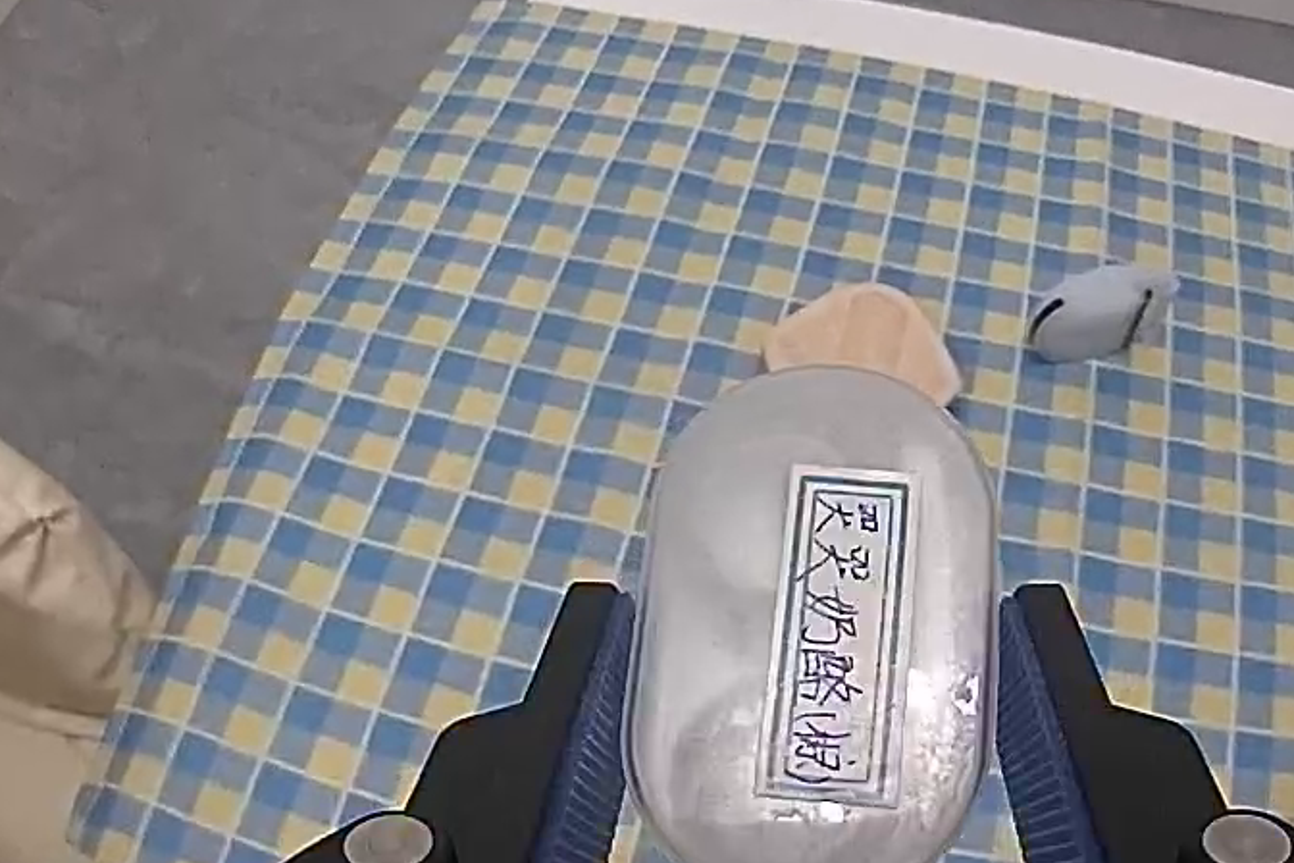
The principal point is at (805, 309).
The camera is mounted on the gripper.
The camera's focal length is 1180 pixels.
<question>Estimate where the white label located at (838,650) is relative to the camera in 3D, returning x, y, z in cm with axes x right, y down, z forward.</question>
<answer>(0.3, 3.2, 11.3)</answer>
